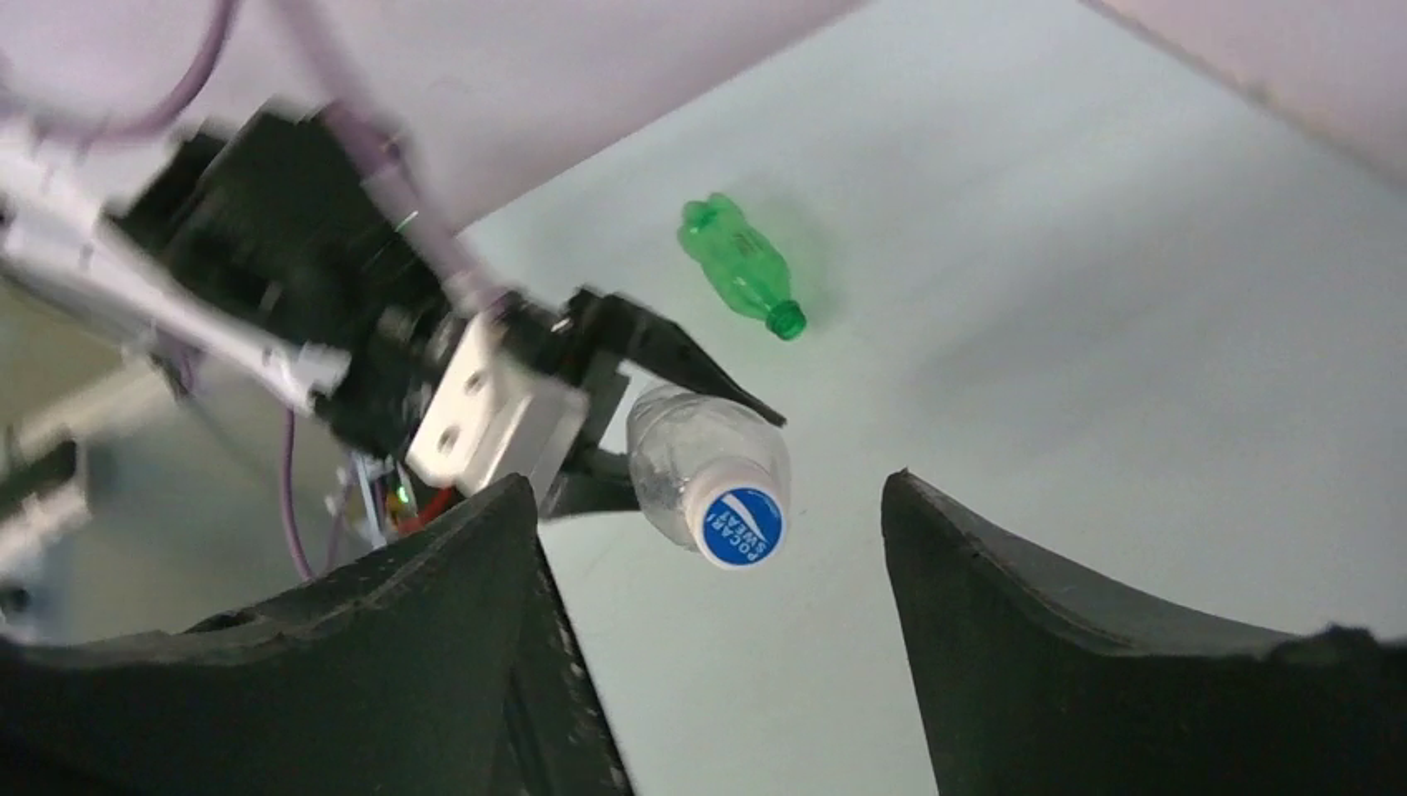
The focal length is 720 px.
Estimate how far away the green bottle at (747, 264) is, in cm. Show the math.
True span ≈ 5.9 cm
Edges: (717, 291), (771, 244)
Span in the image = √((771 − 717)² + (291 − 244)²) = 72 px
Depth = focal length × true span / span in the image = 720 × 5.9 / 72 = 59.0 cm
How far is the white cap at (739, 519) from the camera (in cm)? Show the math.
True span ≈ 3.4 cm
Edges: (712, 465), (761, 563)
Span in the image = √((761 − 712)² + (563 − 465)²) = 110 px
Depth = focal length × true span / span in the image = 720 × 3.4 / 110 = 22.3 cm
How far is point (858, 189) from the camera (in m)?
0.663
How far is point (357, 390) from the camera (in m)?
0.299
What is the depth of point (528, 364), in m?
0.217
